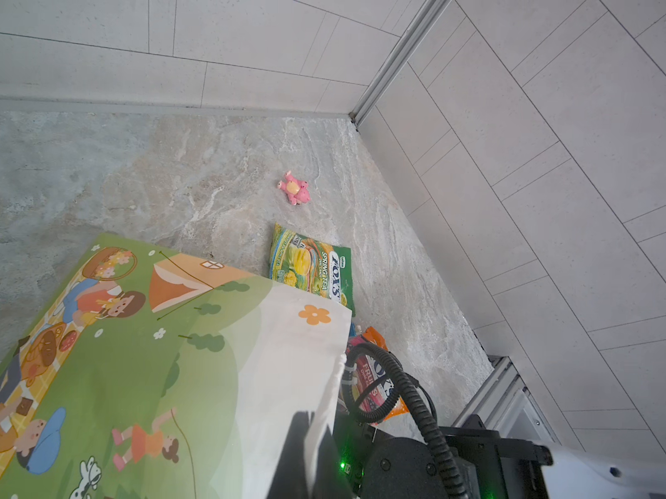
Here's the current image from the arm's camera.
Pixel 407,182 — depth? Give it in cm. 79
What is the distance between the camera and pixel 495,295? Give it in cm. 70
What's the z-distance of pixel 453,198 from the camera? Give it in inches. 28
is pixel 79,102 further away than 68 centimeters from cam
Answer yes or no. No
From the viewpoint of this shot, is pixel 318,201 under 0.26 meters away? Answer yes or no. No
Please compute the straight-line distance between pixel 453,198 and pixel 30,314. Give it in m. 0.79
